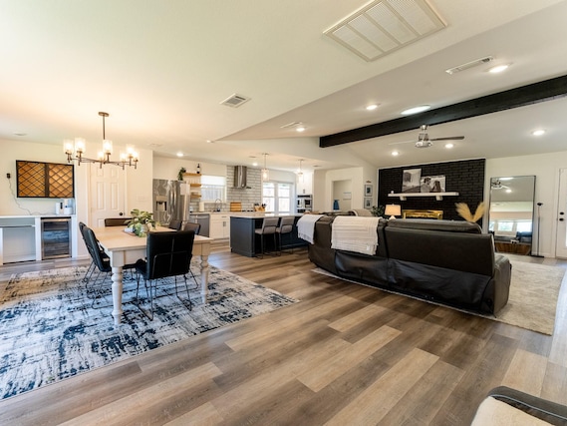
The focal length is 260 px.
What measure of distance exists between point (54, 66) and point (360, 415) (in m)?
3.59

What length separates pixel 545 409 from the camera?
0.79 m

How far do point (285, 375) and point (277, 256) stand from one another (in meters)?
3.87

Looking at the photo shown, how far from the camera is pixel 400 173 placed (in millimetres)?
8795

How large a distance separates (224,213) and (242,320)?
5.48 m

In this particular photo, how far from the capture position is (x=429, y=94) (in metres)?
3.87

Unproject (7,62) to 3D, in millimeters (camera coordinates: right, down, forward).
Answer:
(-2396, -1302, 2101)

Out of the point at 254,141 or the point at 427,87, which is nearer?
the point at 427,87

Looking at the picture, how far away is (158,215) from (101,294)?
3.48m

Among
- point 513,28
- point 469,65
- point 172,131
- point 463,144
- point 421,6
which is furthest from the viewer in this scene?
point 463,144

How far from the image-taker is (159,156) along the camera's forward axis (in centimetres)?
675

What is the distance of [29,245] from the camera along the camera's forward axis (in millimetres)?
4896

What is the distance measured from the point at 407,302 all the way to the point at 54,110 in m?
5.12

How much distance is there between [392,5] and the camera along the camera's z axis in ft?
5.53

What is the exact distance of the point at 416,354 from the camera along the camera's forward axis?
2.16 metres

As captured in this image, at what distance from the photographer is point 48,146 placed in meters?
5.09

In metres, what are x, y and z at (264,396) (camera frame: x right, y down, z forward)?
(-0.13, 1.17, 1.63)

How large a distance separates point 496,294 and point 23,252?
770 centimetres

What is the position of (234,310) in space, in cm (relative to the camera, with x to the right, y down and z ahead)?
(-56, 109, 285)

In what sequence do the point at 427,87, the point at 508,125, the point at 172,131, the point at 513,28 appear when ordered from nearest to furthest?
1. the point at 513,28
2. the point at 427,87
3. the point at 172,131
4. the point at 508,125

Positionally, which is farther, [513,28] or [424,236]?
[424,236]

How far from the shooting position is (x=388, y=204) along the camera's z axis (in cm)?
902

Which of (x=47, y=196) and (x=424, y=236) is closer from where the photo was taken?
(x=424, y=236)
